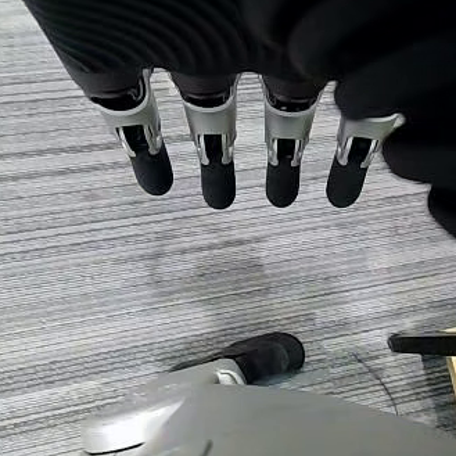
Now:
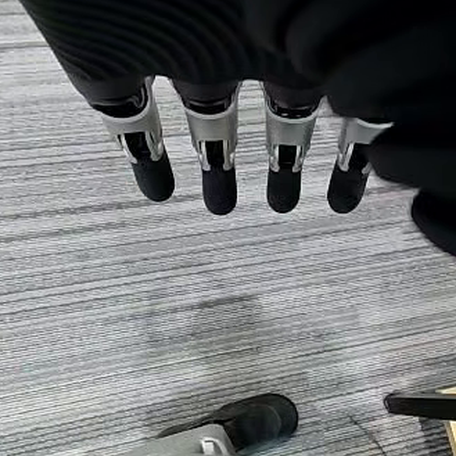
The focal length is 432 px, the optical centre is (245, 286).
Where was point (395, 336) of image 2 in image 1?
[402, 279]
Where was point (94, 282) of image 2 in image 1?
[104, 222]
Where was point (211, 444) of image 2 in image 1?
[227, 375]
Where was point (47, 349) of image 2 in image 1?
[61, 287]
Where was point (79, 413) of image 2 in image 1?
[94, 348]
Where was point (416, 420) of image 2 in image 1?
[419, 359]
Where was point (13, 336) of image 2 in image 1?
[26, 273]
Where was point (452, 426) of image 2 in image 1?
[454, 363]
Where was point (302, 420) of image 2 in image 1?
[309, 358]
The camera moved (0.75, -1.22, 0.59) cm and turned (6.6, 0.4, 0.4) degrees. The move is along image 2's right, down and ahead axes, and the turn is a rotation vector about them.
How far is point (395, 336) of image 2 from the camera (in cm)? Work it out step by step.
Same point in image 1: (402, 279)
Lens distortion: small
Without the rotation = (402, 279) rotated by (-6.6, -0.4, -0.4) degrees = (399, 328)
Disparity in y = 328 - 336 = -8 px, too small to triangulate
Depth by eye ≈ 64.8 cm
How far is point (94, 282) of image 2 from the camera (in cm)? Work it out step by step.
Same point in image 1: (104, 222)
Lens distortion: small
Without the rotation = (104, 222) rotated by (-6.6, -0.4, -0.4) degrees = (102, 273)
Disparity in y = 273 - 282 = -9 px, too small to triangulate
Depth by eye ≈ 59.6 cm
